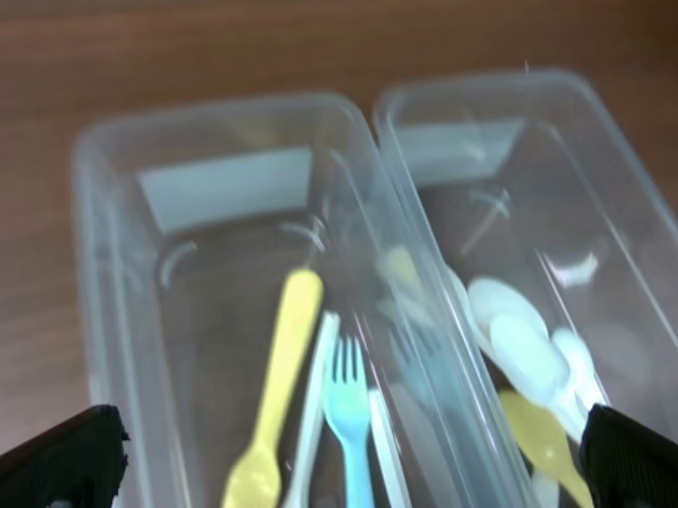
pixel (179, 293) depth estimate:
0.288 m
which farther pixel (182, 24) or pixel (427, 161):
pixel (182, 24)
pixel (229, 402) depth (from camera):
0.264 m
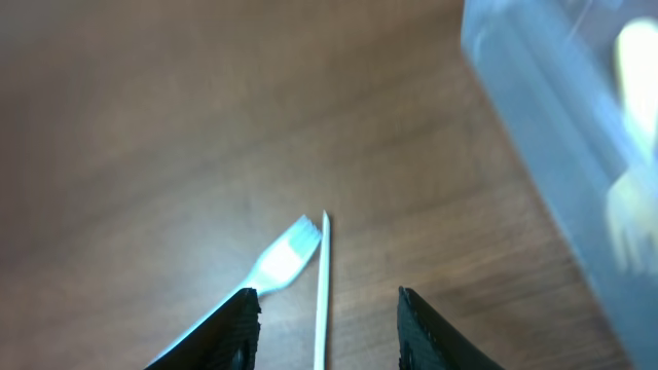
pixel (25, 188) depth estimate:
0.316 m
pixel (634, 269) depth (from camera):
0.183 m
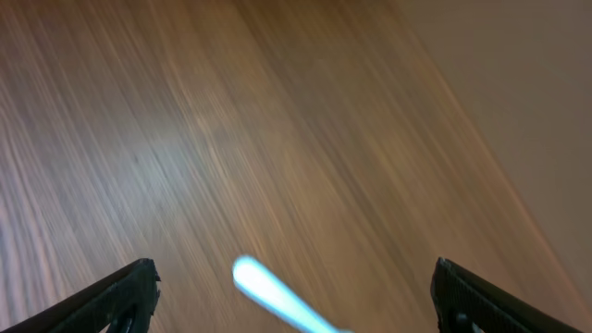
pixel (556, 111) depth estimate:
0.359 m
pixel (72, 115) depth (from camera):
0.238 m
